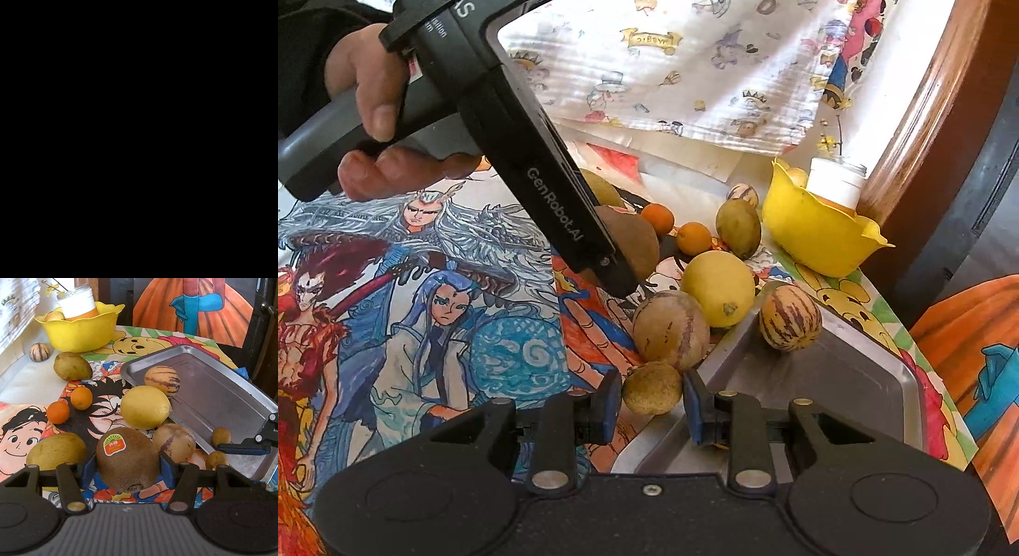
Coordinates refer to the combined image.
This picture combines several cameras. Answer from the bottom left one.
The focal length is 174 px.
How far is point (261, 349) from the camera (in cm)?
71.8
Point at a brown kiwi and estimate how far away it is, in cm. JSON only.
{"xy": [127, 458], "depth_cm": 12.8}
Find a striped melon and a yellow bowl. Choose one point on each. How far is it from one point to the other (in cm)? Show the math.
Striped melon: at (162, 378), depth ≈ 23.6 cm
Yellow bowl: at (78, 331), depth ≈ 32.3 cm
Offset in the image plane ≈ 19.2 cm
Depth offset = 32.3 - 23.6 = 8.7 cm
Distance = √(offset in the image plane² + depth offset²) = √(19.2² + 8.7²) = 21.1 cm
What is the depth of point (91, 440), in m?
0.215
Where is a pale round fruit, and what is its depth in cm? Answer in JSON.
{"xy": [173, 442], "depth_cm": 17.1}
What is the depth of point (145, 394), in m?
0.202
